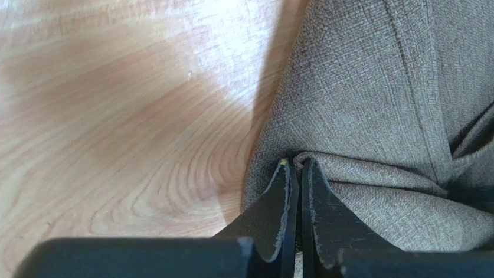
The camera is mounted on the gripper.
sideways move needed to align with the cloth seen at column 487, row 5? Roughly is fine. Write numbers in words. eighty-four millimetres right
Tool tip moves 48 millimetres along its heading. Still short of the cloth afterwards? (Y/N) Y
